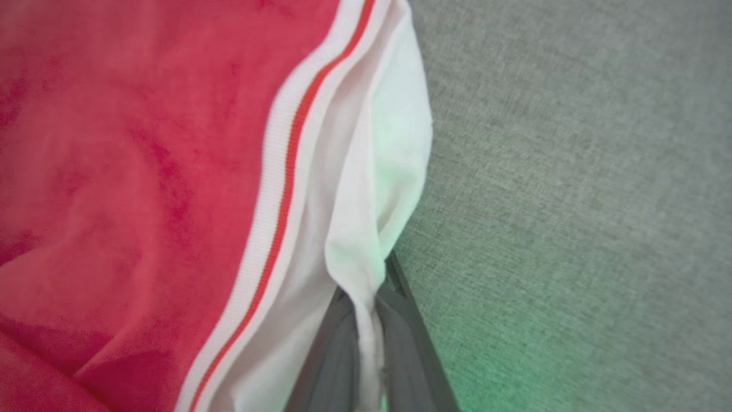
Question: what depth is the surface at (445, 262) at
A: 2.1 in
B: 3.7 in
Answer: B

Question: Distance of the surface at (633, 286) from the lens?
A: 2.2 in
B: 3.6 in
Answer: B

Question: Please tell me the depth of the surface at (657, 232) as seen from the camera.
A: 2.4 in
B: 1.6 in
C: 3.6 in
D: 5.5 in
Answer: C

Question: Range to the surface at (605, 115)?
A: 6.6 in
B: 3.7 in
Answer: B

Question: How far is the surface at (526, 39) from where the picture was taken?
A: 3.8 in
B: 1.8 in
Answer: A

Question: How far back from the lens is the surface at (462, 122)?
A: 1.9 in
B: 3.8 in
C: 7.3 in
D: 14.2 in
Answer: B

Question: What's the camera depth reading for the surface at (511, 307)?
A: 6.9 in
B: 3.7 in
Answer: B

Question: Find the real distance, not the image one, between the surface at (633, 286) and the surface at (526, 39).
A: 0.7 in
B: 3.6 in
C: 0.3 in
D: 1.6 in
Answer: B

